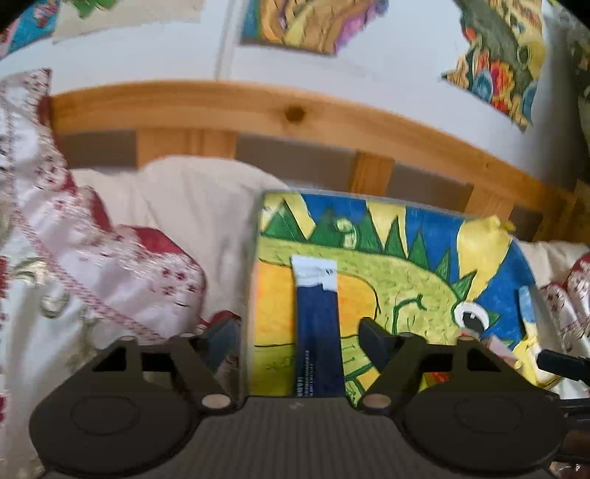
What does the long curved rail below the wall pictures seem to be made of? light-coloured wood
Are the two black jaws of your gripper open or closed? open
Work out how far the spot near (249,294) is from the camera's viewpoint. 21.6 cm
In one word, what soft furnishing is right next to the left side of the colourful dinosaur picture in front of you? pillow
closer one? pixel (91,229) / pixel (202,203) pixel (91,229)
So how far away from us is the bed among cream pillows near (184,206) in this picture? 23.6 cm
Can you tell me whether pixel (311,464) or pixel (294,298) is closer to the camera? pixel (311,464)
